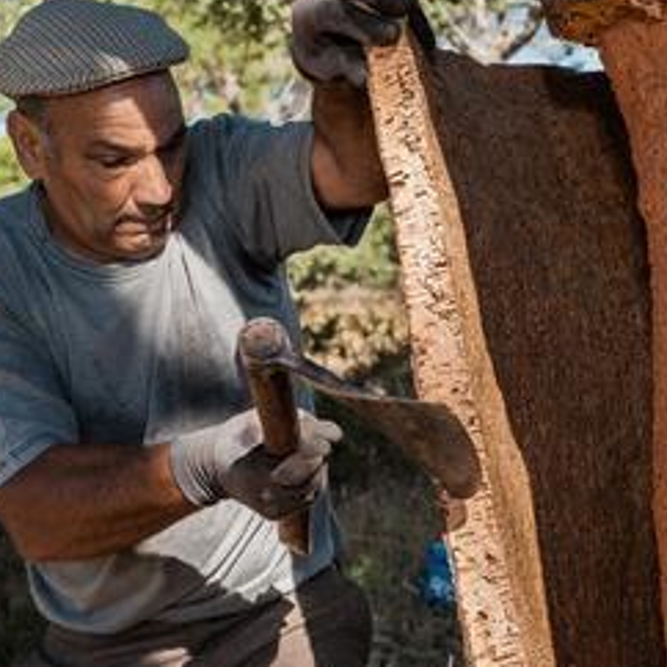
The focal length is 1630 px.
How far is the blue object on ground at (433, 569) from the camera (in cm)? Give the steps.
Edge pixels: (442, 536), (448, 612)
Physical span ≈ 23.5 cm
Span in the image = sqrt((448 - 442)^2 + (612 - 536)^2) = 76 px
Distance from the camera = focal length * physical span / span in the image = 1630 * 23.5 / 76 = 504.0 cm
